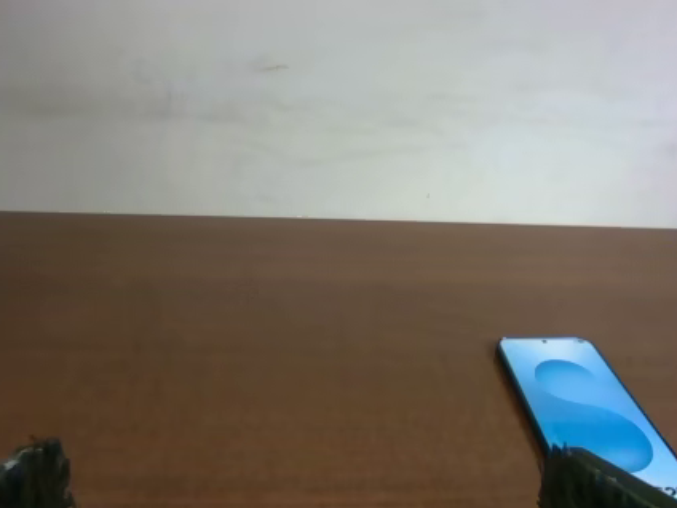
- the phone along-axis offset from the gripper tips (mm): 196
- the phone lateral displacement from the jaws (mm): right by 178
